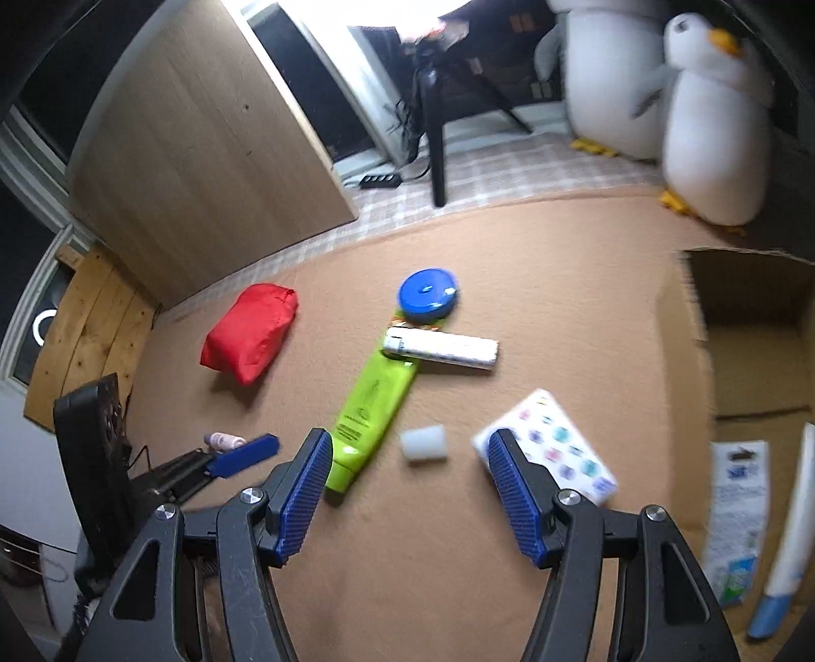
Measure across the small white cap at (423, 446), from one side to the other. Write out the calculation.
True span ≈ 2.2 cm
Edge pixels: (421, 428), (425, 460)
Apparent span = √((425 - 421)² + (460 - 428)²) = 32 px
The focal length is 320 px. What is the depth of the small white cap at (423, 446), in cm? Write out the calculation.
Distance from the camera = focal length · true span / apparent span = 320 · 2.2 / 32 = 22.0 cm
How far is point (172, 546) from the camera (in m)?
0.048
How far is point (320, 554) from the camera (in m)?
0.203
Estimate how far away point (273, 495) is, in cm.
7.5
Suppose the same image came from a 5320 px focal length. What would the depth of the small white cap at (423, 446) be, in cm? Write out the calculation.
Distance from the camera = focal length · true span / apparent span = 5320 · 2.2 / 32 = 365.8 cm
